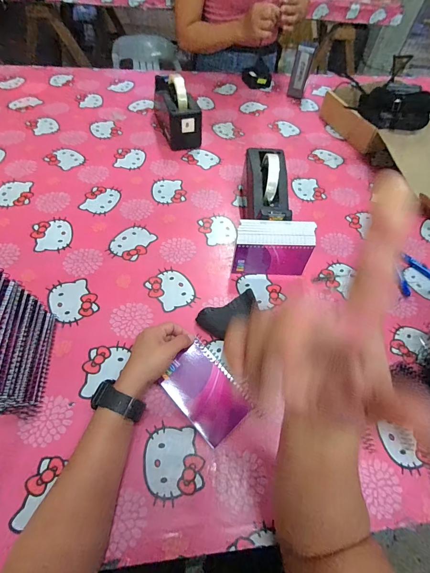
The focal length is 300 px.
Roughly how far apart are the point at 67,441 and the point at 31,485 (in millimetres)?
56

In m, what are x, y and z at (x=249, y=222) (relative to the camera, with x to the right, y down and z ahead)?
(0.058, -0.108, 0.506)

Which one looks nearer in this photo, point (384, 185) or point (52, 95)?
point (384, 185)

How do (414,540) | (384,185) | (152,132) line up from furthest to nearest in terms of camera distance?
(414,540) → (152,132) → (384,185)

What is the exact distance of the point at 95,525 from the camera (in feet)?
1.003

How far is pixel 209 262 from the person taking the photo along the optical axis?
55.7 cm

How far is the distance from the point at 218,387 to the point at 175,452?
9.9 centimetres

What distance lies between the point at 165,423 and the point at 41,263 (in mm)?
357

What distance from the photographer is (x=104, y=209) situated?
616 millimetres

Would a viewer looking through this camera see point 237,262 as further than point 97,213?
No

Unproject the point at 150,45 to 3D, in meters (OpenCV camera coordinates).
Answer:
(-0.419, -1.572, 1.940)

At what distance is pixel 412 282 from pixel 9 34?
2.243 meters

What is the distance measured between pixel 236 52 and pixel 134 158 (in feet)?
1.877

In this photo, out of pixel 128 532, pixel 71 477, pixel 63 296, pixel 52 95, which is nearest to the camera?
pixel 71 477

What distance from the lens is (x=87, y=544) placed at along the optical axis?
0.978ft

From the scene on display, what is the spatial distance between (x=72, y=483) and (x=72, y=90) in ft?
3.293

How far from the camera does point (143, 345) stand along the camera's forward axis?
0.395 m

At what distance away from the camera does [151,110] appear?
0.843 meters

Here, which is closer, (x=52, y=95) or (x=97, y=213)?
(x=97, y=213)

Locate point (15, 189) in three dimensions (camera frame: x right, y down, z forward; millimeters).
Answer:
(-422, -204, 628)

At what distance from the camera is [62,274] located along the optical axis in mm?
523

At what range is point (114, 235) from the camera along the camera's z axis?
577 millimetres

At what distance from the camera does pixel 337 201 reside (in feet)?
2.204
